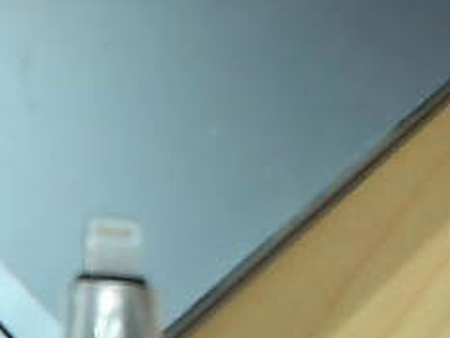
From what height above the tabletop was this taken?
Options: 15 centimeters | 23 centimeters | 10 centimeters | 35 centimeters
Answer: 15 centimeters
